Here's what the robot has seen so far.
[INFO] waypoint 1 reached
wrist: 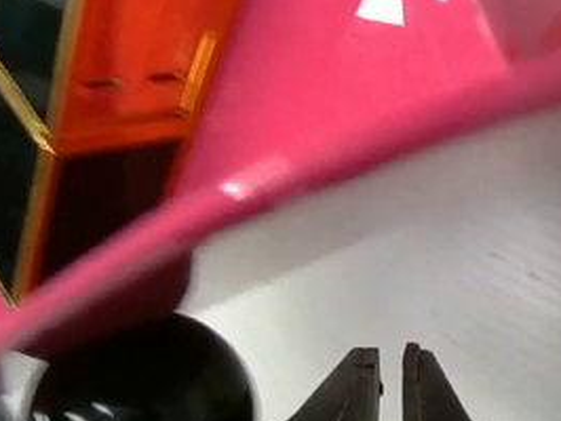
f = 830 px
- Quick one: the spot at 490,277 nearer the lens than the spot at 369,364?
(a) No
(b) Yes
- a
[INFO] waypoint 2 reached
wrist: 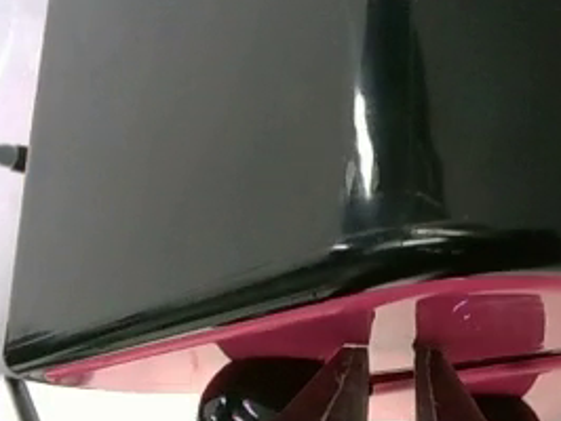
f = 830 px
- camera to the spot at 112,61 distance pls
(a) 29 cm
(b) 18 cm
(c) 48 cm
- b
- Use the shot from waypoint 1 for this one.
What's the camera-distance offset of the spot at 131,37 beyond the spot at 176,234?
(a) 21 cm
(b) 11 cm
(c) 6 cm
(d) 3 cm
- d
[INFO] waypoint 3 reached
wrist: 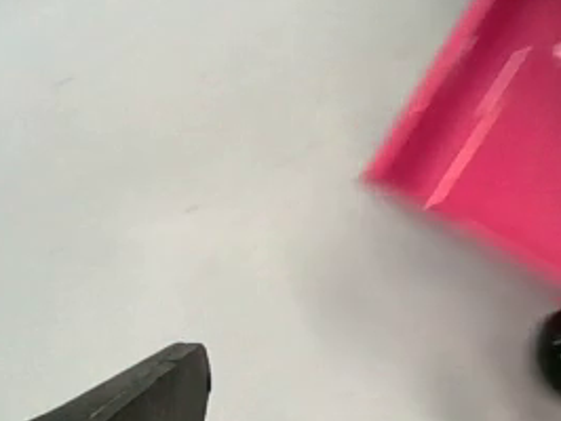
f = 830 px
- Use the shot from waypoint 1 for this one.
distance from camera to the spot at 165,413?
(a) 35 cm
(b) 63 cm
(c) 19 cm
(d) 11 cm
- d
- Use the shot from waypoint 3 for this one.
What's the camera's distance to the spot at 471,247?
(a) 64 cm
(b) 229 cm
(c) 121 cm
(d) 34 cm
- d
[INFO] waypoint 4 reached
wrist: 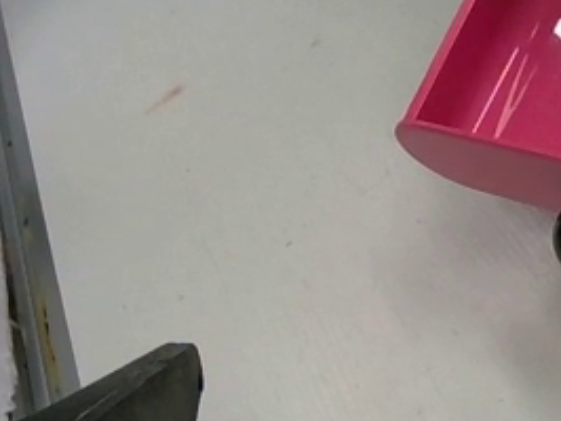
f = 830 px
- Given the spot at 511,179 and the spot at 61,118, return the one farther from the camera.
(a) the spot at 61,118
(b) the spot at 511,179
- a
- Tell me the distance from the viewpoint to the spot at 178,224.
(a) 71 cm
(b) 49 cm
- b
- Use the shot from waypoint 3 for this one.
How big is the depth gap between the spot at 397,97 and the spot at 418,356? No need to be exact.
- 5 cm.
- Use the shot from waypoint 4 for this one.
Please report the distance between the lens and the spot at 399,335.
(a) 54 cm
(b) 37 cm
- b
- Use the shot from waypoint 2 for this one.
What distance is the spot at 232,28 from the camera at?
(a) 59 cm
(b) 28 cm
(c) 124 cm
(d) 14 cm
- d
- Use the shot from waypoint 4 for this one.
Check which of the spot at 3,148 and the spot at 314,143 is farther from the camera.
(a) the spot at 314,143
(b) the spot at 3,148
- b
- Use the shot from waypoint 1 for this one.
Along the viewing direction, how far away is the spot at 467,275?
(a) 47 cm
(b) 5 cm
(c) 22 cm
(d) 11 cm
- c
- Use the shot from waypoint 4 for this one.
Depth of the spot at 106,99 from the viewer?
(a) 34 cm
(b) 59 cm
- b
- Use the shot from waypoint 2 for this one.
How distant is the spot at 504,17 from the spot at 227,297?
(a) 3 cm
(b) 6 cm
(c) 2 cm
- b
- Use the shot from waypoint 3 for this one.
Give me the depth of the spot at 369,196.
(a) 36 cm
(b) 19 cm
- a
